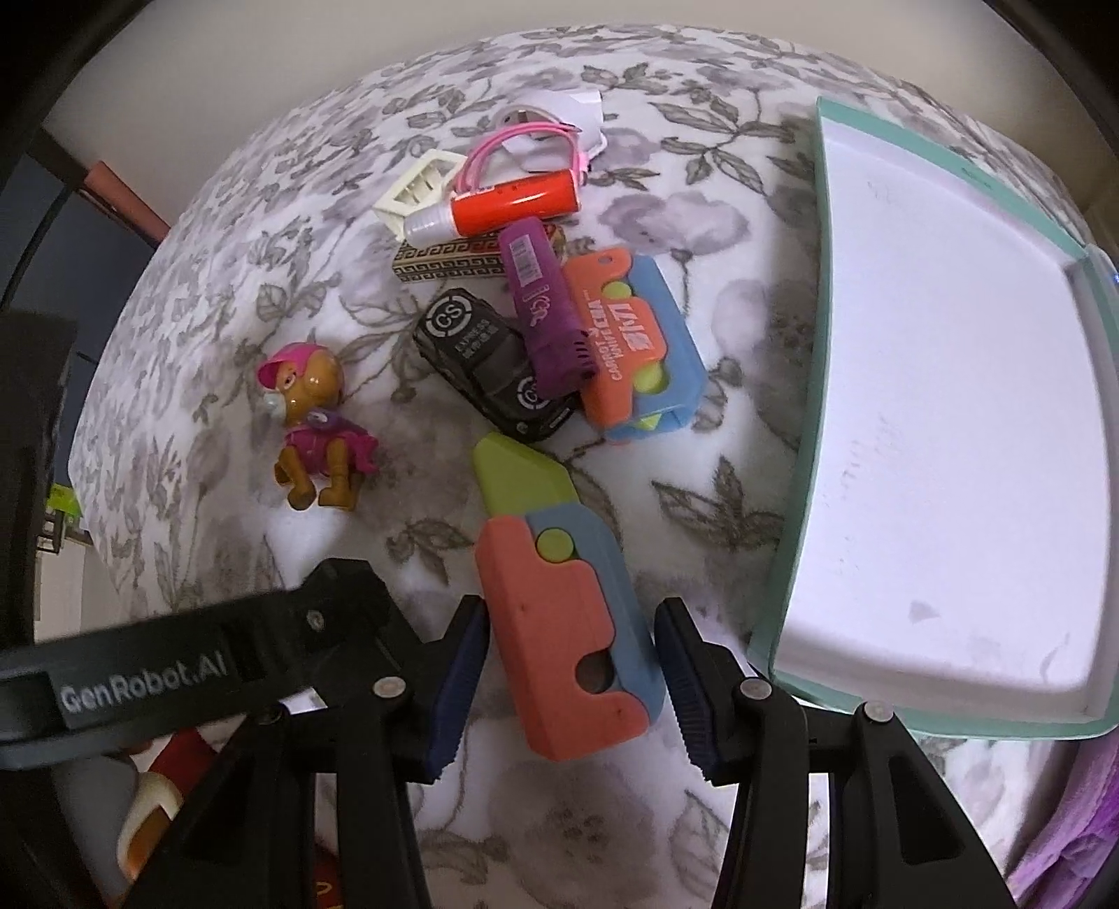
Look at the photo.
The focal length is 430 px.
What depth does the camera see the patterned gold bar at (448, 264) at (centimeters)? about 16.7 centimeters
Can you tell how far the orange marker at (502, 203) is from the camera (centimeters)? about 14.2 centimeters
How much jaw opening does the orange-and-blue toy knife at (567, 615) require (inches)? about 1.5 inches
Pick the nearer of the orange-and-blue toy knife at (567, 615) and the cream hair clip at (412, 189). the orange-and-blue toy knife
